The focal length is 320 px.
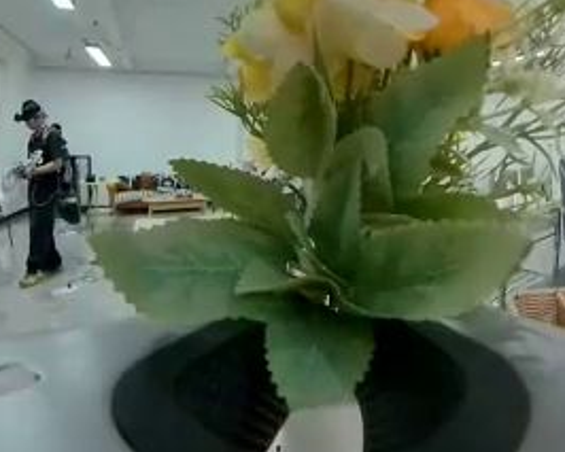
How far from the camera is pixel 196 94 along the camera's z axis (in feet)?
18.32

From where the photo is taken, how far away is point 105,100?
5.21 meters

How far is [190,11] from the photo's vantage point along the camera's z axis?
10.835ft

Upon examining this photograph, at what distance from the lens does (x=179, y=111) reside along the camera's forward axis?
18.386 ft

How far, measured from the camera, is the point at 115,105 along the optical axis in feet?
17.32

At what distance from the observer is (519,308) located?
12.92 inches

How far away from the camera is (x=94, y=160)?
546.9cm

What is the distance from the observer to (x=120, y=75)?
513.3 centimetres
